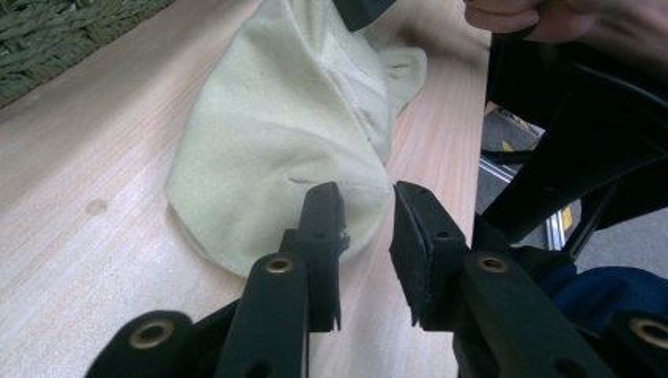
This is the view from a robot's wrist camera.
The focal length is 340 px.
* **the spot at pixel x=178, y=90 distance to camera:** 15.6 cm
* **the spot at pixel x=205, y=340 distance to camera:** 6.2 cm
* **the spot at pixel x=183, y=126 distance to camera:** 14.8 cm
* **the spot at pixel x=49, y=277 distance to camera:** 10.4 cm
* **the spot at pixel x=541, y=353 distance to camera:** 4.9 cm
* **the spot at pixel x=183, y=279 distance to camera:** 11.8 cm
